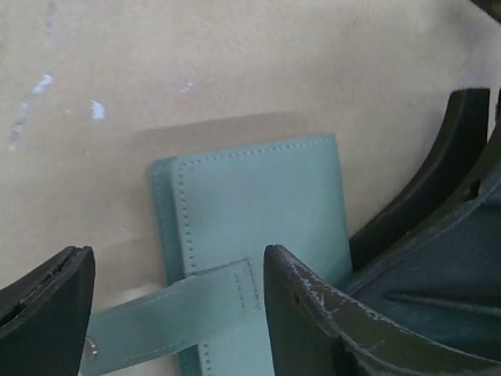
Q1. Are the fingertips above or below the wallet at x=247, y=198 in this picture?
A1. below

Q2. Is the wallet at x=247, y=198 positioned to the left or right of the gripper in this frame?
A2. right

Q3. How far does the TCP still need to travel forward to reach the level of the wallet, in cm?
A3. around 3.5 centimeters

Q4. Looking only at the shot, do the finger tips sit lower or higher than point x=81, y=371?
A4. higher

